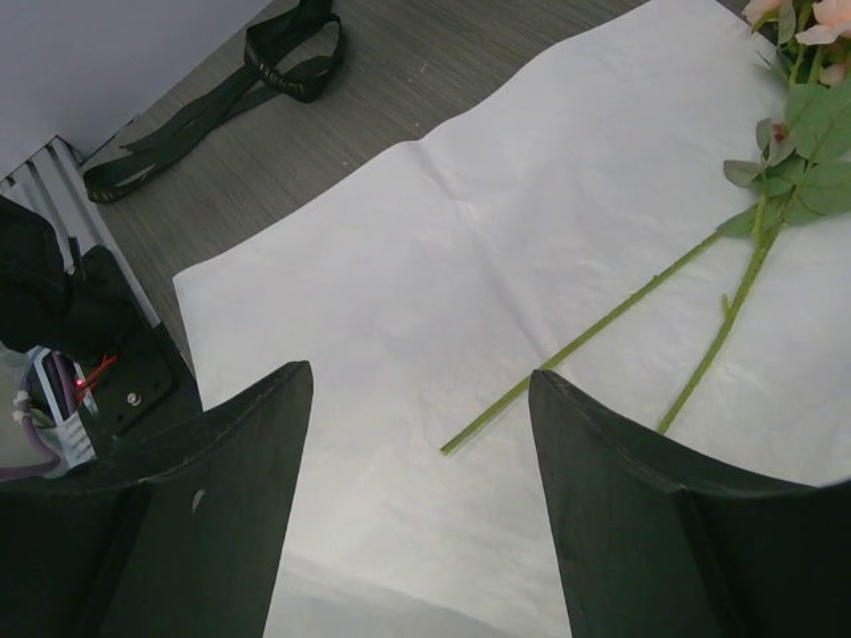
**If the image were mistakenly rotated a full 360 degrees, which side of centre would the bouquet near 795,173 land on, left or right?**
right

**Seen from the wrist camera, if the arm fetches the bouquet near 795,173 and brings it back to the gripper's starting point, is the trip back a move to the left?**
yes

